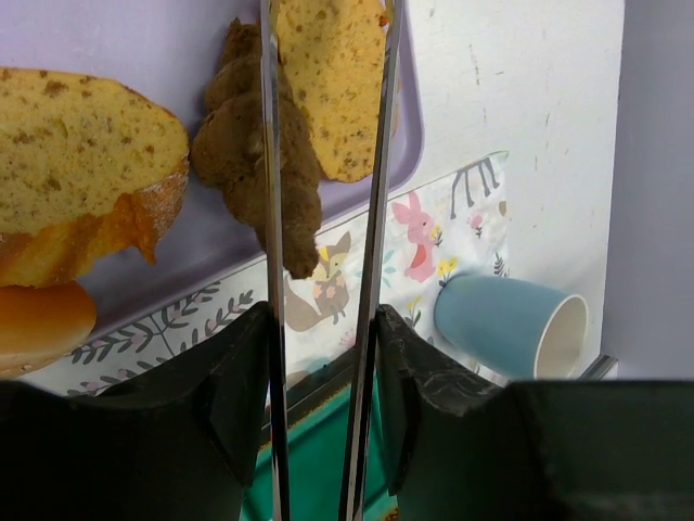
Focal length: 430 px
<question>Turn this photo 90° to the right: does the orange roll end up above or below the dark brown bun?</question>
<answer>above</answer>
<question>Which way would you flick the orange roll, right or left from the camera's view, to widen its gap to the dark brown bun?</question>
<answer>left</answer>
